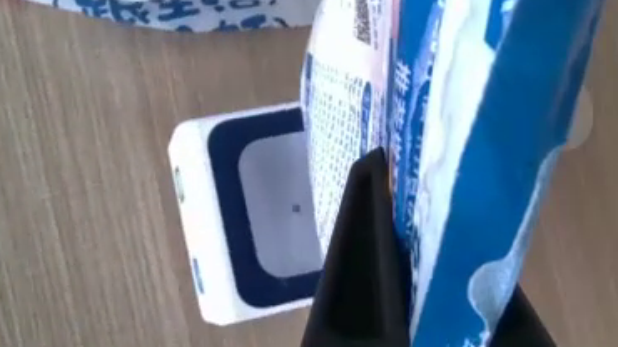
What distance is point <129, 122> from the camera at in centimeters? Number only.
27.8
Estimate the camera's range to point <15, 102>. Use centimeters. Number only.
26.8
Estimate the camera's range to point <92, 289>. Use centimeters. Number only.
26.1
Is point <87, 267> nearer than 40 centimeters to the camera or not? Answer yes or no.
yes
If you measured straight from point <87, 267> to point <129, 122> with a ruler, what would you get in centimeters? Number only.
7.3
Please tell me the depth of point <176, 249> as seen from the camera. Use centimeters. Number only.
27.3
